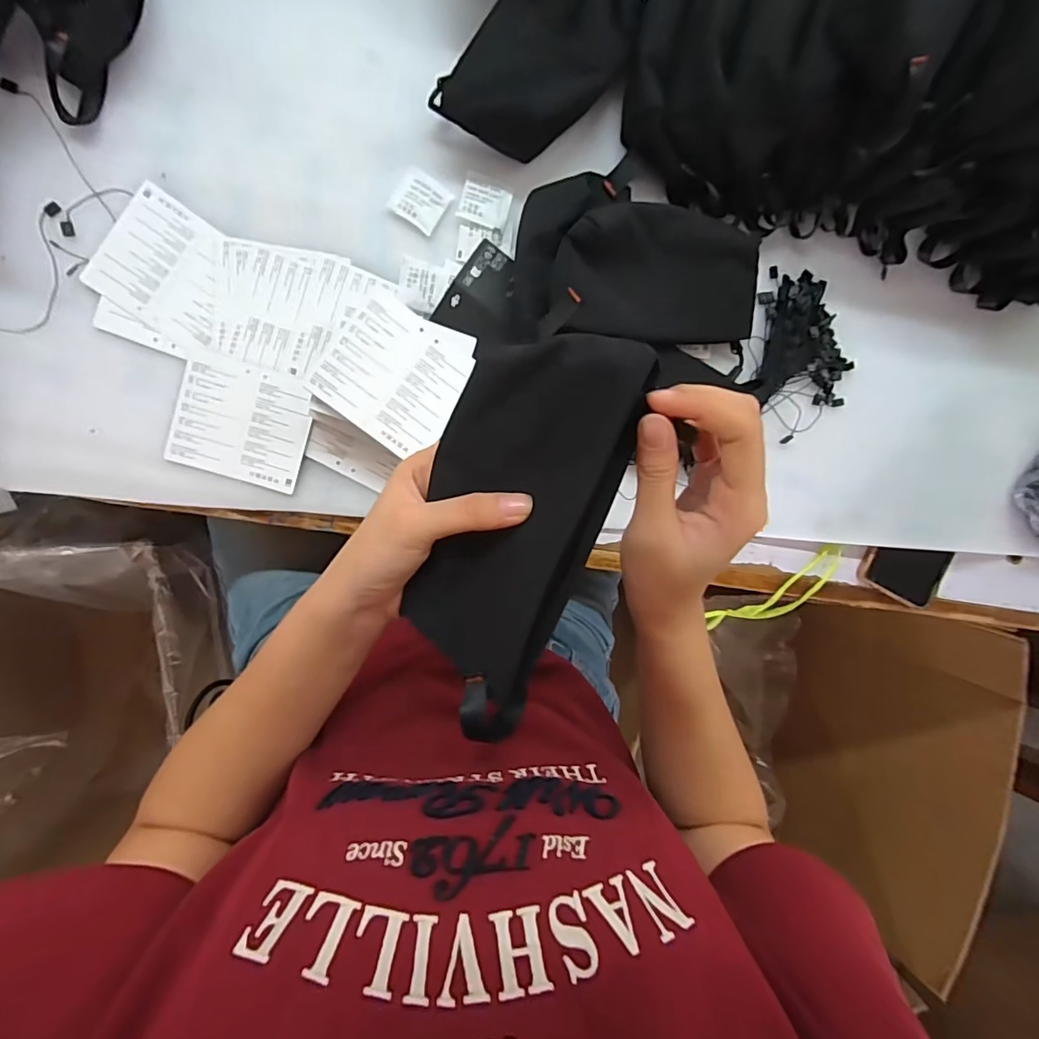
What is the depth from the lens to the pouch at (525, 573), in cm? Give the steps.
Edge pixels: (634, 341), (466, 737)
Real size parallel to the image plane ≈ 21.9 cm
Apparent size = √((634 − 466)² + (737 − 341)²) = 430 px
Focal length ≈ 500 px
Distance from the camera = focal length × real size ÷ apparent size = 500 × 21.9 ÷ 430 = 25.5 cm
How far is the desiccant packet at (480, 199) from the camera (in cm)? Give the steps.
Edge pixels: (459, 196), (509, 210)
Real size parallel to the image plane ≈ 4.2 cm
Apparent size = √((509 − 459)² + (210 − 196)²) = 52 px
Distance from the camera = focal length × real size ÷ apparent size = 500 × 4.2 ÷ 52 = 40.4 cm
